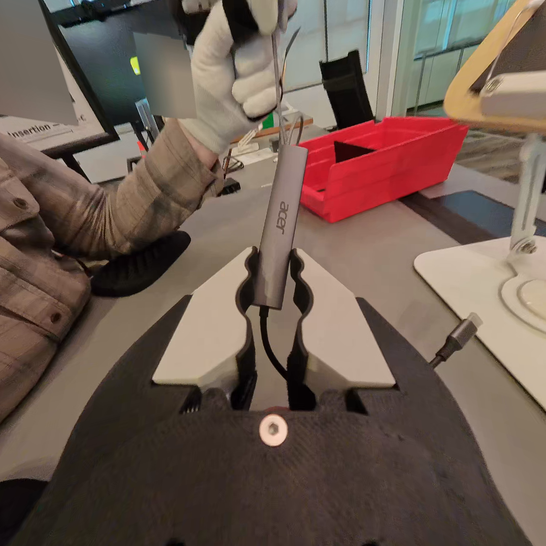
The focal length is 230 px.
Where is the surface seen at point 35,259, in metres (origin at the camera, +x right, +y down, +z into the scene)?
(-0.297, -0.017, 0.286)

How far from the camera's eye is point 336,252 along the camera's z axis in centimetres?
35.0

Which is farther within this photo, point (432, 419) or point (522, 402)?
point (522, 402)

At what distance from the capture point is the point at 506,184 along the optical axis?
0.405 m

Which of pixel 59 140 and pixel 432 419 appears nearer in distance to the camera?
pixel 432 419

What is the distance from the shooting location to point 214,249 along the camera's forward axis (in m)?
0.429

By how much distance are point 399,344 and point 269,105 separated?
288 millimetres

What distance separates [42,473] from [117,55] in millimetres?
4017

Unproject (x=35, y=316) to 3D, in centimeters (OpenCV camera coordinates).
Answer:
(-27.1, 5.0, 26.2)

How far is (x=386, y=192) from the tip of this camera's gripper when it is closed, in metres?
0.359

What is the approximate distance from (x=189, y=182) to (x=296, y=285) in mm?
297

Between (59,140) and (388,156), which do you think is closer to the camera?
(388,156)

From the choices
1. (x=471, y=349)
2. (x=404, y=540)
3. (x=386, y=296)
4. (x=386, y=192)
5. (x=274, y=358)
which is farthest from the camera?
(x=386, y=192)

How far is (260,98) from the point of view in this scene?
0.254 meters

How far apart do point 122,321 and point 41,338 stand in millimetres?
80

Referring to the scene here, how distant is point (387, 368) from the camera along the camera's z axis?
0.067 meters

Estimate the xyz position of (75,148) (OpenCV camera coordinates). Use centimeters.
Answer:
(-48.0, -30.2, 55.7)

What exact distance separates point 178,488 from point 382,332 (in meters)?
0.069

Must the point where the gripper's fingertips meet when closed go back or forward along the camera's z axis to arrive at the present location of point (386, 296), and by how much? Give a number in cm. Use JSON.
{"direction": "forward", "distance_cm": 11.4}

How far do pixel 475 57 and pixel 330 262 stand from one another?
24.8 cm

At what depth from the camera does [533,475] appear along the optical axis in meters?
0.140

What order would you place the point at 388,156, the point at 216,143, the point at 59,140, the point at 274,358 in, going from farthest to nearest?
the point at 59,140, the point at 388,156, the point at 216,143, the point at 274,358

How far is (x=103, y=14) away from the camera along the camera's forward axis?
2479 mm

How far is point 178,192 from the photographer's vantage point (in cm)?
33.9

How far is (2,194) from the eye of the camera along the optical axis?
0.259 metres

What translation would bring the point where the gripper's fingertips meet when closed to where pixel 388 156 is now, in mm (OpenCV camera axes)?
(185, -171, 214)

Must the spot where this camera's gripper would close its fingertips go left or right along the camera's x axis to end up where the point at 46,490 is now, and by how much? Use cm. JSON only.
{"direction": "left", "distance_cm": 4.4}
